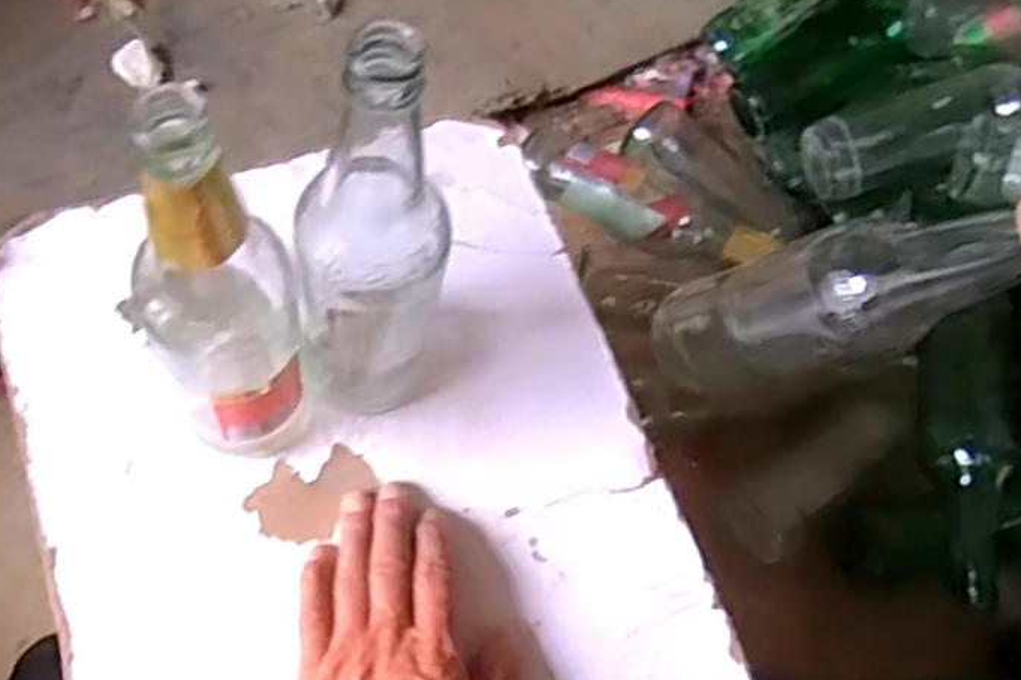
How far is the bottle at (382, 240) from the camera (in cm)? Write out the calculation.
Edges: (372, 21), (372, 414)
Actual size ≈ 17.5 cm
Size in pixels = 414 - 21 = 393 px
Focal length ≈ 990 px
Depth = focal length * actual size / size in pixels = 990 * 17.5 / 393 = 44.1 cm
